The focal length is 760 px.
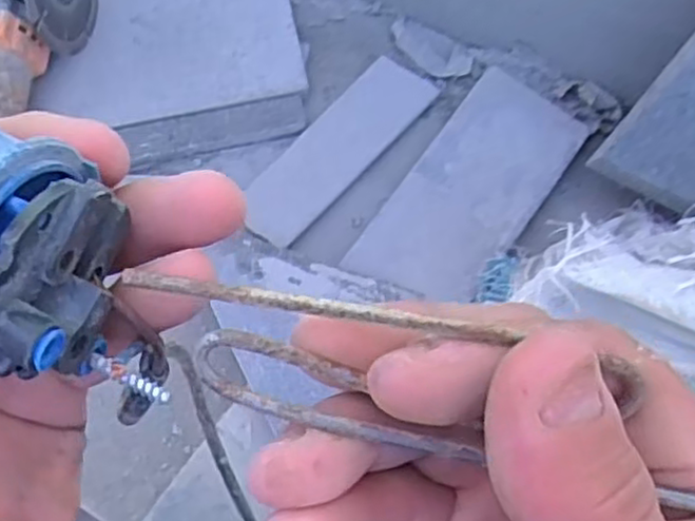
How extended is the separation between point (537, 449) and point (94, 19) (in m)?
0.57

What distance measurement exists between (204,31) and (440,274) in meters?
0.27

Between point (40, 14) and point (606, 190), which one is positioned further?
point (606, 190)

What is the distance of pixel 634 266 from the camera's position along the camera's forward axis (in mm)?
467

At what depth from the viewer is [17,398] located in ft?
0.55

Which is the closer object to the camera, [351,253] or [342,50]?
[351,253]

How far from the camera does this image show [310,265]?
539 millimetres

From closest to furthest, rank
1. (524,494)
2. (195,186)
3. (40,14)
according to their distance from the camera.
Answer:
(524,494) < (195,186) < (40,14)

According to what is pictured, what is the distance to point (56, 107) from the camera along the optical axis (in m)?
0.57

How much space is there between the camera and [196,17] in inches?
23.85

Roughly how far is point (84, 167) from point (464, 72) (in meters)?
0.52

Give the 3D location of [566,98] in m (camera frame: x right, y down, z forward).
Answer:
(0.167, -0.124, 0.620)

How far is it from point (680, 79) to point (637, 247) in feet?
0.35

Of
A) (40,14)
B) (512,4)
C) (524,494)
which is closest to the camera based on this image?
(524,494)

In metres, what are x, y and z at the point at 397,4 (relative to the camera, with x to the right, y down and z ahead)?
(0.036, -0.202, 0.621)

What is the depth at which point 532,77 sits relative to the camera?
0.62 metres

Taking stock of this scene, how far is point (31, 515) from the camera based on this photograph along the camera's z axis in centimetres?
16.6

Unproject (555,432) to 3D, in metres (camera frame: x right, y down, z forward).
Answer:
(0.032, 0.027, 0.122)

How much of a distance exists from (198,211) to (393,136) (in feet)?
1.53

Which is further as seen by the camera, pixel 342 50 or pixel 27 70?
pixel 342 50

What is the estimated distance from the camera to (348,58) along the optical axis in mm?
632

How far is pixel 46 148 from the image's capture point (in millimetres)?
136

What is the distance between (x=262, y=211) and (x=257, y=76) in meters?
0.11
